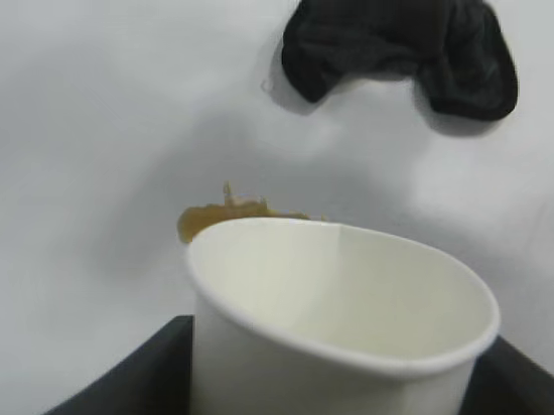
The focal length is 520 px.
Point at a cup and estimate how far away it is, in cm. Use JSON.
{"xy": [337, 390], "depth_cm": 8.3}
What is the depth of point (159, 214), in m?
0.259
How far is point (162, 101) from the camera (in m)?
0.283
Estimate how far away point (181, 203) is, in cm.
26.2
